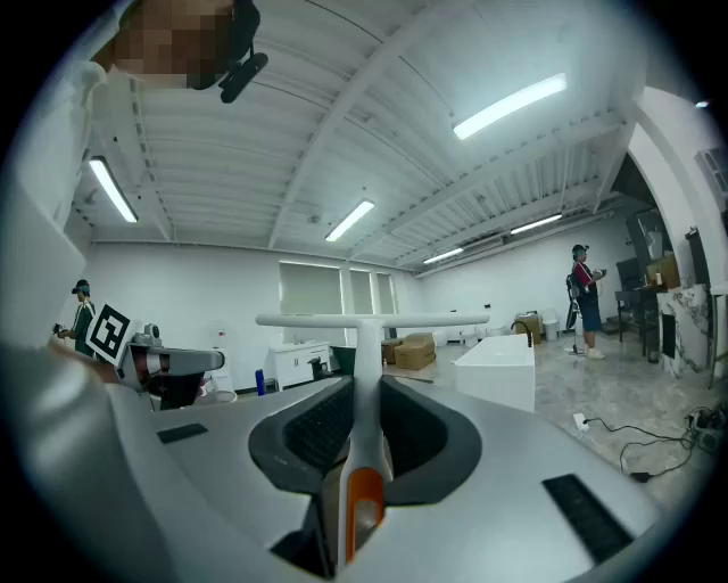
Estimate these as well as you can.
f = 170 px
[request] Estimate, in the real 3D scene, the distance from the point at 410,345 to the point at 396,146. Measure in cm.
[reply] 349 cm
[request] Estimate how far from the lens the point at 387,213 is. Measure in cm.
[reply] 293 cm
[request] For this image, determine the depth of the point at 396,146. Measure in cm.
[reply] 159 cm
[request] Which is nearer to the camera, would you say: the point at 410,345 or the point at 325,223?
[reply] The point at 325,223
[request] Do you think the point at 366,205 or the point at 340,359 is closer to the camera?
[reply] The point at 366,205
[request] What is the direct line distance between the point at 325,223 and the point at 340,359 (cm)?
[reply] 270 cm
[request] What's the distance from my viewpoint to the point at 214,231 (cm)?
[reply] 244 cm
